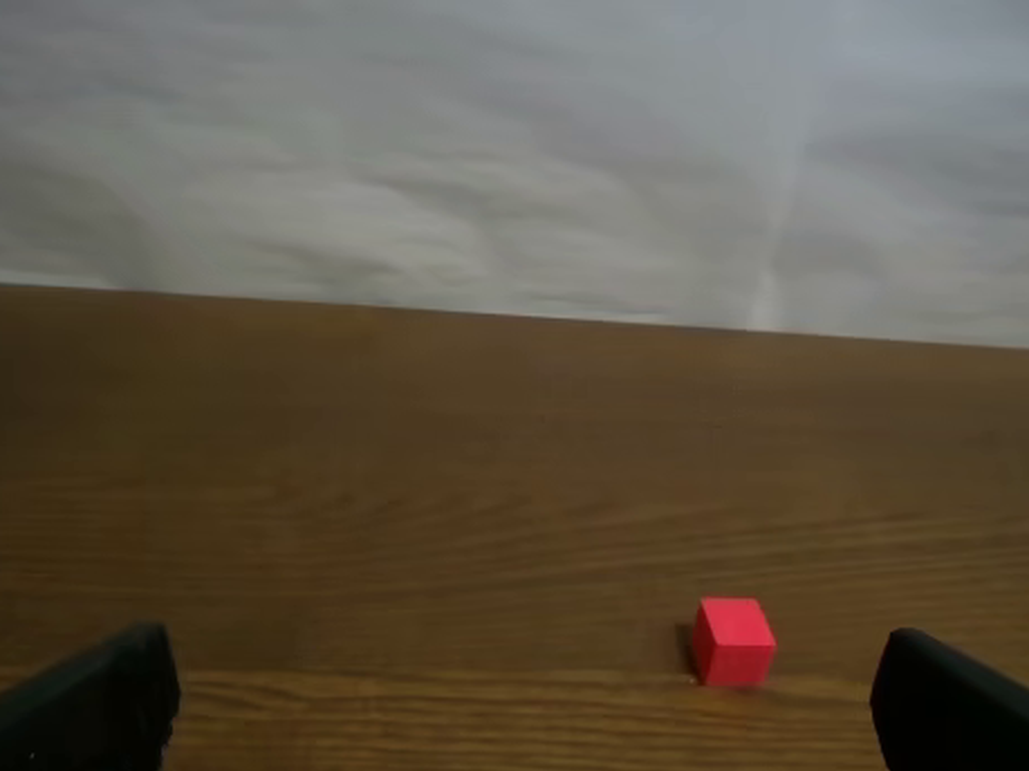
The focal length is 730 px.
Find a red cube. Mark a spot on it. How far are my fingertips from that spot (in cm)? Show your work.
Where the fingertips would meet: at (518, 673), depth: about 9.7 cm
Red cube: at (734, 639), depth: about 30.5 cm
Forward = object depth - fingertip depth = 30.5 - 9.7 = 20.8 cm
Right of the fingertips: about 9.1 cm
Down from the fingertips: about 6.3 cm
Distance = sqrt(forward^2 + right^2 + down^2) = sqrt(20.8^2 + 9.1^2 + 6.3^2) = 23.6 cm
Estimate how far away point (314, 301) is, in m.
0.631
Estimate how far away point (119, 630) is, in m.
0.311
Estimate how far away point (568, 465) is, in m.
0.452
